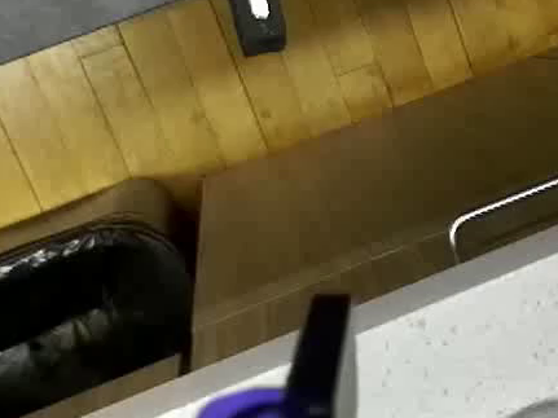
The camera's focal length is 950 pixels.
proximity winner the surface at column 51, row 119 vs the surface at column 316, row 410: The surface at column 316, row 410
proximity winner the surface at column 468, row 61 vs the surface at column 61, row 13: The surface at column 61, row 13
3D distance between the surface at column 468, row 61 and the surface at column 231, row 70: 0.3 meters
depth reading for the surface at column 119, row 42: 1.2 meters
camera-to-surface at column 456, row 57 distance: 1.2 meters
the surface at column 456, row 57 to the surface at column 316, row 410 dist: 1.1 meters
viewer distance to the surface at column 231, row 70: 1.2 meters
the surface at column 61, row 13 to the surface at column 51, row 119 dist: 0.8 meters
